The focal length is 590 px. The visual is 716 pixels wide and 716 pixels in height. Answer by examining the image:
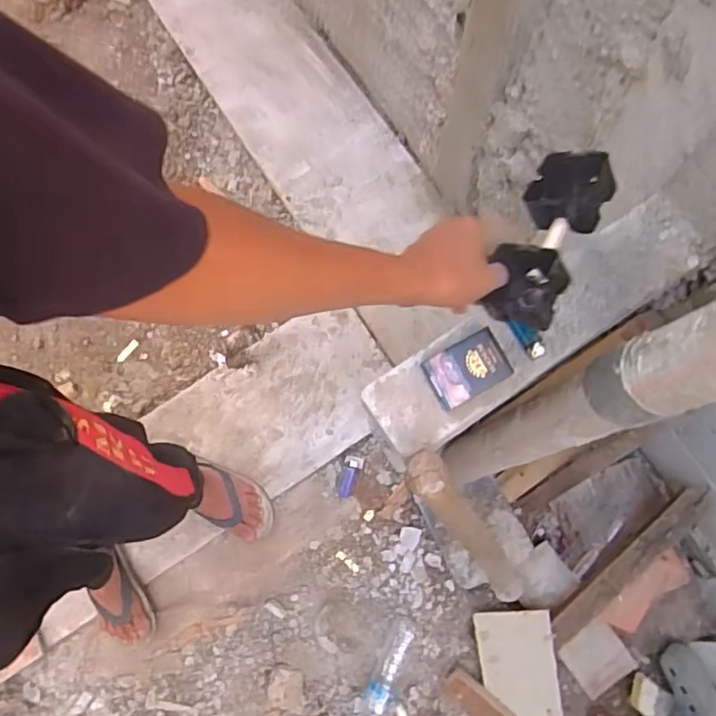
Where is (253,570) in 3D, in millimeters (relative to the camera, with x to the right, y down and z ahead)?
(-217, 441, 1229)

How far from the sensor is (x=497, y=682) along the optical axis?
114.5 centimetres

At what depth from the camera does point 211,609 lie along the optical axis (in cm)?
121.2

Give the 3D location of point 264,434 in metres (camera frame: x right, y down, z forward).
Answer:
(-0.197, 0.160, 1.246)

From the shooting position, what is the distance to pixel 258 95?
4.542 feet

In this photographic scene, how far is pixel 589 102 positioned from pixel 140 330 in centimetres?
102.1

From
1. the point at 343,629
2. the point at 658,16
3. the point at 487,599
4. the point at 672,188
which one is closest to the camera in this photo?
the point at 658,16

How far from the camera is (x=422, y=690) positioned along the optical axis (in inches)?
46.13

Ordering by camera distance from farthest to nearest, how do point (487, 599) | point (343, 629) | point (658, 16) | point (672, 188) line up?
point (487, 599) > point (343, 629) > point (672, 188) > point (658, 16)

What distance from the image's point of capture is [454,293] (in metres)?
0.515

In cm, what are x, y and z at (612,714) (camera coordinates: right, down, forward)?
(49.5, 69.5, 115.5)

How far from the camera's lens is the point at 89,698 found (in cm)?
117.2

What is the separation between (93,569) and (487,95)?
1.048 meters

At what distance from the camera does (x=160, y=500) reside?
0.778 meters

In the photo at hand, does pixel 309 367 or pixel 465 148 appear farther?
pixel 309 367

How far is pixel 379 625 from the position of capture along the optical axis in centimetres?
121.2

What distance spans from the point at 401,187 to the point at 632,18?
76.5 centimetres

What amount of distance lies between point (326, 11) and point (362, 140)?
0.281m

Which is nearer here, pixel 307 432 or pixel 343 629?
pixel 343 629

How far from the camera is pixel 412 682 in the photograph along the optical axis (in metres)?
1.176

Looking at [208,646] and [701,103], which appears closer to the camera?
[701,103]

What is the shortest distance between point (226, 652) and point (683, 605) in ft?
2.978

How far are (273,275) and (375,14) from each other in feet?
3.013
